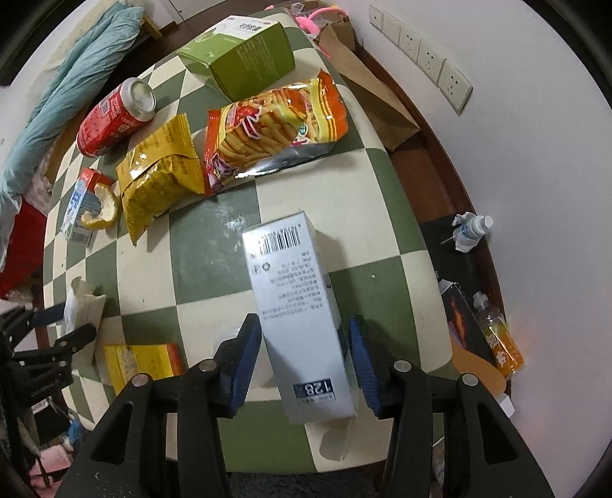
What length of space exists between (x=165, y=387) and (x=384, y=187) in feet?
0.505

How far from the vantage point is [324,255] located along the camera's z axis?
139 mm

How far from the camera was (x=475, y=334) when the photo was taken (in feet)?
1.308

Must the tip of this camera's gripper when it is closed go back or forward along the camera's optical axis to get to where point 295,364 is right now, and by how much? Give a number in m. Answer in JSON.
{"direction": "back", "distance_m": 0.034}

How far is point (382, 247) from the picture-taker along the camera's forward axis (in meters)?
0.134

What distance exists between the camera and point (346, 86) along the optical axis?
160 mm

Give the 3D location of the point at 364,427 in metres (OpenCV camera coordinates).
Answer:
(0.038, 0.106, 0.120)

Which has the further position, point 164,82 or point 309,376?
point 164,82

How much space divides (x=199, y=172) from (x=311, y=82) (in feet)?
0.350

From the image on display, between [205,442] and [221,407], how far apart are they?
0.019 m

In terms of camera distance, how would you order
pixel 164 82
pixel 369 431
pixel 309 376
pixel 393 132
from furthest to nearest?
1. pixel 393 132
2. pixel 164 82
3. pixel 369 431
4. pixel 309 376

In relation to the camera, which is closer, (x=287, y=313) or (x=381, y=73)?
(x=287, y=313)

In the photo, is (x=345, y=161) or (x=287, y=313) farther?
(x=345, y=161)

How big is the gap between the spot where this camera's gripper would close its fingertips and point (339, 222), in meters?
0.063

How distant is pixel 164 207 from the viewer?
15.4cm

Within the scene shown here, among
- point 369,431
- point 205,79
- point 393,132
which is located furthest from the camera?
point 393,132

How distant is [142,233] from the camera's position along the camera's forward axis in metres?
0.158

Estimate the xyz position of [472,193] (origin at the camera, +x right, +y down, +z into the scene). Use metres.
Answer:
(0.387, -0.153, 0.429)

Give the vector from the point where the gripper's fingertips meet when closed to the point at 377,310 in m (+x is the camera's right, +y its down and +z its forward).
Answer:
(0.041, -0.008, 0.000)

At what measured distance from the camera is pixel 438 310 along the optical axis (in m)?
0.126

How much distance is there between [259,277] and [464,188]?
56.1 centimetres

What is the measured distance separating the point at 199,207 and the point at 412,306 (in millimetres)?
159

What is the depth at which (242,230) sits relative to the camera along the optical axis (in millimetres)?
152

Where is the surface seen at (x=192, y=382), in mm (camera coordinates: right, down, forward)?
(-37, 41, 65)

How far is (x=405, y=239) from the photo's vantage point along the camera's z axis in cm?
13.2

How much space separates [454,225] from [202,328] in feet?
1.911

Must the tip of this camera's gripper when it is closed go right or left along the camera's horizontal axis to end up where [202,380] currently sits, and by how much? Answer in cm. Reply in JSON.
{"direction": "left", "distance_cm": 3.5}
